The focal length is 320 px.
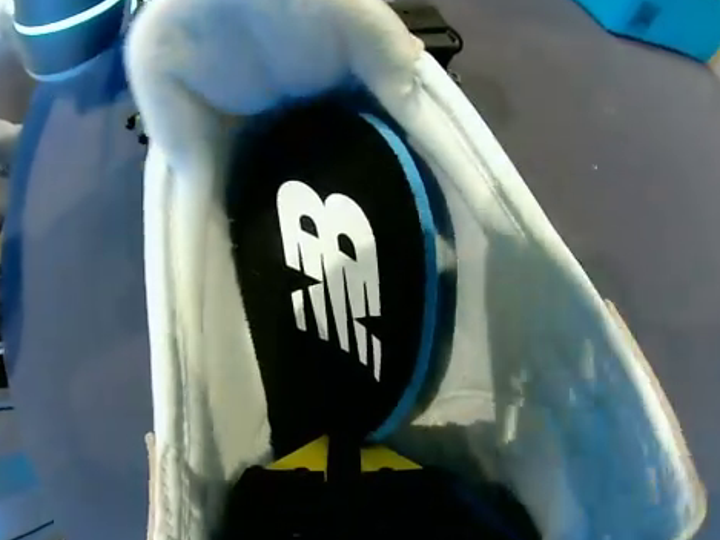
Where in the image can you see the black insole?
[332,286]

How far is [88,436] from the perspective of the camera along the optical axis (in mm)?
133

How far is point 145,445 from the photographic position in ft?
0.43

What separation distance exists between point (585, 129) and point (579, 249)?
0.270ft

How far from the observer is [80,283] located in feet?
0.51

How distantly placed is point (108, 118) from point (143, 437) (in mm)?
244

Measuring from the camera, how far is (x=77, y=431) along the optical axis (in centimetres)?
13.4

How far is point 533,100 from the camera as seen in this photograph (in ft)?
0.50

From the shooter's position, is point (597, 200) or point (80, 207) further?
point (80, 207)

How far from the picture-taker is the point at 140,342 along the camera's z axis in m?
0.14

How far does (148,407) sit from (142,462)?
1.47 inches

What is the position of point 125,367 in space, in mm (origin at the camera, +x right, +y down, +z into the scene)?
(-133, 50, 141)

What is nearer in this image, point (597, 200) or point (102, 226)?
point (597, 200)

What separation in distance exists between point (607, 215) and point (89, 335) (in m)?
0.31

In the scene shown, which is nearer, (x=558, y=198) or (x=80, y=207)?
(x=558, y=198)

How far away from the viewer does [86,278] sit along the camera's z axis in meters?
0.15

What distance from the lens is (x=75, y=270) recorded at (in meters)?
0.16

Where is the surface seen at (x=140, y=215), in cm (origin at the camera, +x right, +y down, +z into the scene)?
(-12.9, -3.7, 15.9)
